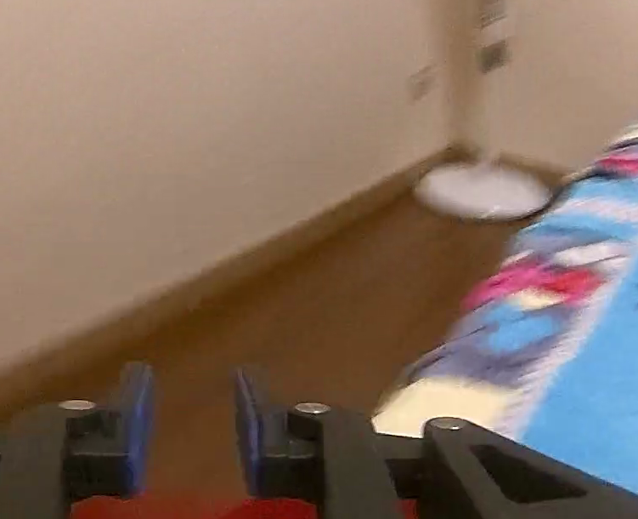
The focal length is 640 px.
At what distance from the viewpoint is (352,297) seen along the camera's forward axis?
1.45 metres

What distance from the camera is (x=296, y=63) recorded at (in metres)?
1.37

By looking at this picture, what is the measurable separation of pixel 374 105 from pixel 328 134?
0.21 metres

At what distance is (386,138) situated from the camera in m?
1.76

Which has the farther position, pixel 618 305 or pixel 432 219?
pixel 432 219

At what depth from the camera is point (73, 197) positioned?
1.01 metres

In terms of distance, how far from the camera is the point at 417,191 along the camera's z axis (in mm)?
1941

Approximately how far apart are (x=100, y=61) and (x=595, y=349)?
2.876ft

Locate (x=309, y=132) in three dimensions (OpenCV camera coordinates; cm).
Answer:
(-1.9, -29.9, 147.9)

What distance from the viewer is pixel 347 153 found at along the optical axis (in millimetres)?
1629

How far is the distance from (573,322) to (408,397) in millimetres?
162

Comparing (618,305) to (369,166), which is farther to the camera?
(369,166)

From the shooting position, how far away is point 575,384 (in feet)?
1.28

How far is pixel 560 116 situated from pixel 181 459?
1.51 metres

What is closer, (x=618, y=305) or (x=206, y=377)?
(x=618, y=305)

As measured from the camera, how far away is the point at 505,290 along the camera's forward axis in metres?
0.52

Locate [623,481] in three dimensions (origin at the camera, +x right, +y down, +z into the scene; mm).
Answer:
(176, 124, 313)

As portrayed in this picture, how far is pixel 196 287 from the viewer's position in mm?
1349

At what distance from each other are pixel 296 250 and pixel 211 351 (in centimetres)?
43.9

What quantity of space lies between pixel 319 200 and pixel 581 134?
0.90 metres

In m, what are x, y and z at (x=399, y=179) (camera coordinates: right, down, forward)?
(0.247, -0.236, 1.902)

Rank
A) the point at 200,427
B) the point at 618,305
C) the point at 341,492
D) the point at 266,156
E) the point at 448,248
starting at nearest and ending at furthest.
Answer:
the point at 341,492
the point at 618,305
the point at 200,427
the point at 266,156
the point at 448,248

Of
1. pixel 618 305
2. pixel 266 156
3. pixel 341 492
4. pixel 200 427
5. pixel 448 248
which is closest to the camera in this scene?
pixel 341 492
